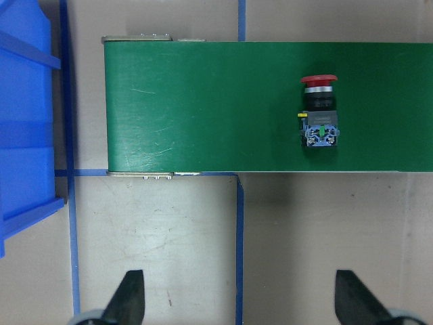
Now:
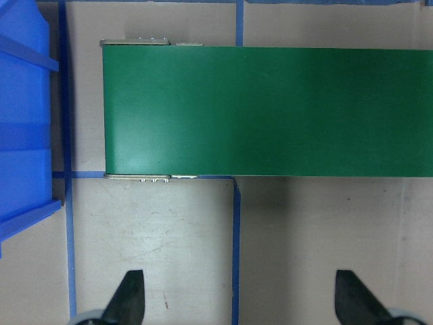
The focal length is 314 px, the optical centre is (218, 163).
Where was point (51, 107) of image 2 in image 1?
[52, 105]
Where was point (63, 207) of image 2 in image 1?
[66, 205]
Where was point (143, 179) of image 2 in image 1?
[145, 177]
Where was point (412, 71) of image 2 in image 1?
[417, 65]
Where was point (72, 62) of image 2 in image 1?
[73, 60]
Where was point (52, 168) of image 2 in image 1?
[54, 167]
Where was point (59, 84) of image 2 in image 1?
[60, 82]
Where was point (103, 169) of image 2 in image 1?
[105, 167]
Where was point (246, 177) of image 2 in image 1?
[249, 174]
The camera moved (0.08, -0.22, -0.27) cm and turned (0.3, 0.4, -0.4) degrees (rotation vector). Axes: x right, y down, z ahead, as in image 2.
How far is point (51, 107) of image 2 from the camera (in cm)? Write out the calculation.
Same point in image 1: (52, 105)
Lens distortion: small
Without the rotation = (52, 105) rotated by (-0.3, -0.4, 0.4) degrees = (50, 105)
Shift in y = 105 - 107 = -2 px, too small to triangulate
Depth by eye ≈ 43.4 cm
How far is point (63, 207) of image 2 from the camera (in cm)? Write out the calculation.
Same point in image 1: (66, 205)
Lens distortion: small
Without the rotation = (66, 205) rotated by (-0.3, -0.4, 0.4) degrees = (63, 206)
Shift in y = 206 - 207 = -1 px, too small to triangulate
Depth by eye ≈ 44.8 cm
